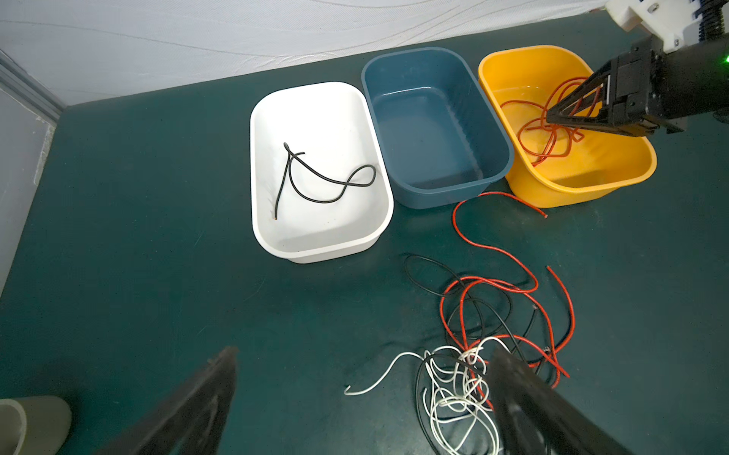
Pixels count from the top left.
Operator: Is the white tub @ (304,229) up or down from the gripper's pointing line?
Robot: down
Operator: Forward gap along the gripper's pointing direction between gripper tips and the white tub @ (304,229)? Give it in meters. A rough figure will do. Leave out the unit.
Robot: 0.25
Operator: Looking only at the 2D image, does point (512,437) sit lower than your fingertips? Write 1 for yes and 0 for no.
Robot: 1
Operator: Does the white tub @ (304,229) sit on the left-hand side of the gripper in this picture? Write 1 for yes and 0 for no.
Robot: 1
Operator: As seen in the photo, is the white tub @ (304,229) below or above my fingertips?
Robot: above
